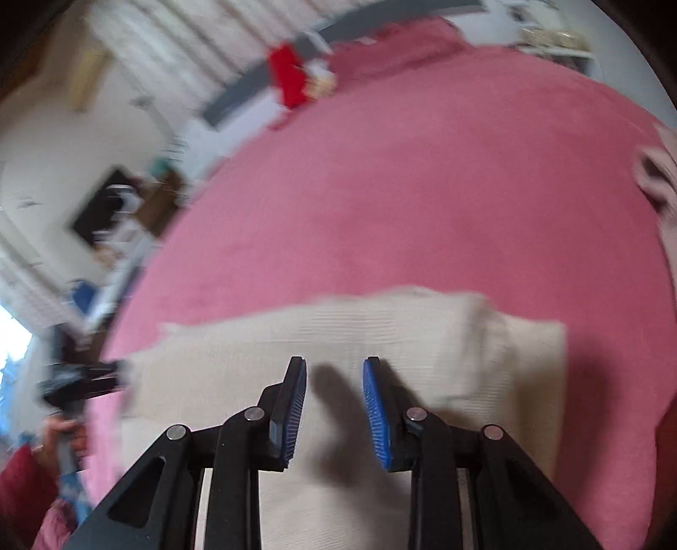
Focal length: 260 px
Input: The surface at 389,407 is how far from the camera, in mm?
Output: 84 millimetres
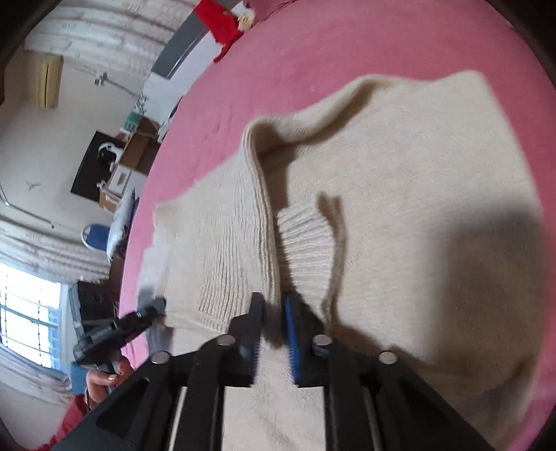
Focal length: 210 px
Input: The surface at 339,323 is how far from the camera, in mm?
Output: 123 millimetres
